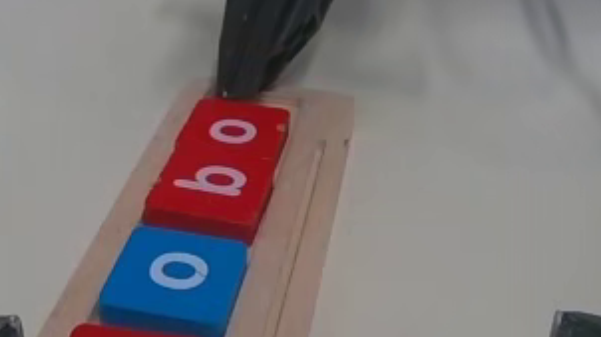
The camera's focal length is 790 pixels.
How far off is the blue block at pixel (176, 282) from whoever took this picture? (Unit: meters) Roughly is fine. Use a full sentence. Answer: Along the camera's viewing axis, the blue block at pixel (176, 282) is 0.19m out.
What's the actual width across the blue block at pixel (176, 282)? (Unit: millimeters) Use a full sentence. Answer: The real-world width of the blue block at pixel (176, 282) is close to 30mm.
